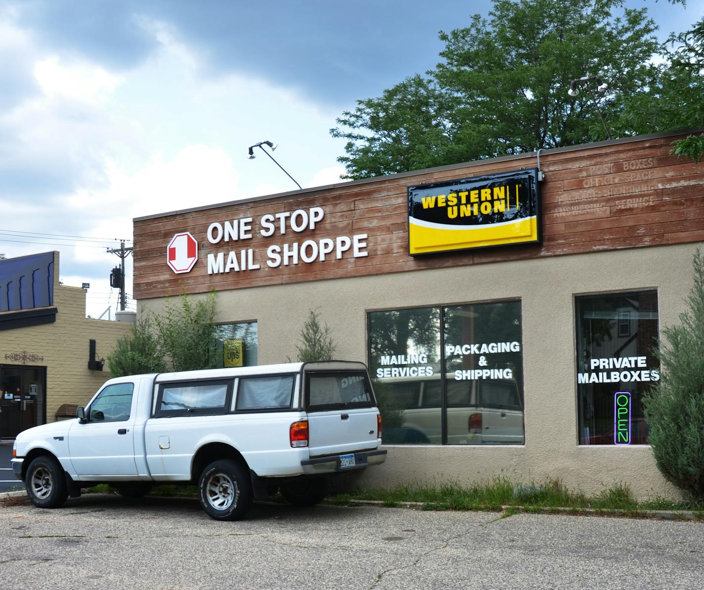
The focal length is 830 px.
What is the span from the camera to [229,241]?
14875mm

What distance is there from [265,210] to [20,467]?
571 cm

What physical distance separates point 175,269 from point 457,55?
68.1 ft

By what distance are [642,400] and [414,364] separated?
11.6 feet

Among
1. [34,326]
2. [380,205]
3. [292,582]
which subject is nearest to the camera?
[292,582]

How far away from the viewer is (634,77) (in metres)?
28.7

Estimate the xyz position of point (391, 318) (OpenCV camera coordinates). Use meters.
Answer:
(0.62, 0.36, 13.18)

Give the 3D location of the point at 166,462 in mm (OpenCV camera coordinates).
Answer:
(-2442, 2202, 10969)

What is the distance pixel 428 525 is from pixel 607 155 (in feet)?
18.5

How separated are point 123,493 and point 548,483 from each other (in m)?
6.54

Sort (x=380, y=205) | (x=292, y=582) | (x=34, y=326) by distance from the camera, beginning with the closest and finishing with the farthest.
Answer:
(x=292, y=582), (x=380, y=205), (x=34, y=326)

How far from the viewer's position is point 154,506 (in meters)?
12.4

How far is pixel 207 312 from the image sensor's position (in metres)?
14.9

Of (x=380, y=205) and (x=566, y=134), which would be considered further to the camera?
(x=566, y=134)

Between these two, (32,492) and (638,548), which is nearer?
(638,548)

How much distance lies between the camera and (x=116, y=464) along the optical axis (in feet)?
37.5

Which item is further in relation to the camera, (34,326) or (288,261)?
(34,326)

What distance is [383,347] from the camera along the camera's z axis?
13.2m

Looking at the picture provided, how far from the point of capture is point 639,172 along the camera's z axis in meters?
11.4

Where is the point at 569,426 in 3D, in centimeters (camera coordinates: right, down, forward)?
(298, 181, 1143)

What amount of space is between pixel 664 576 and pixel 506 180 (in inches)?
259

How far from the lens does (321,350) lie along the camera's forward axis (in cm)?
1342

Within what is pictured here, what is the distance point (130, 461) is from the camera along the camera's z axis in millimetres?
11273
